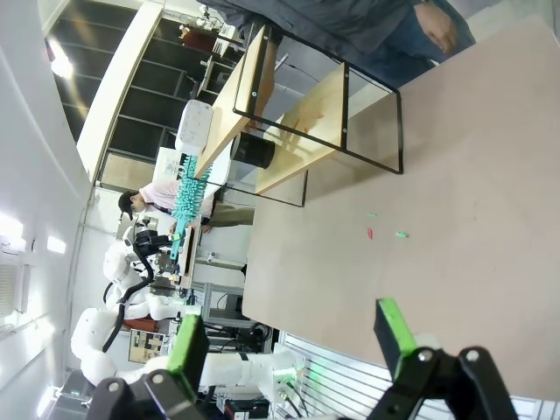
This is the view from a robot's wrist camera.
depth to pixel column 266, row 393: 38.8 in
pixel column 425, row 321 distance from viewpoint: 18.7 in
the table @ column 472, row 175 camera distance: 17.5 in
d(the white box @ column 194, row 125, pixel column 419, row 85): 20.6 in
depth to the white box @ column 194, row 125: 28.3 in
shallower of the teal duster @ column 185, row 206 and pixel column 255, row 345: the teal duster @ column 185, row 206
pixel column 524, row 275 z-depth: 13.0 in
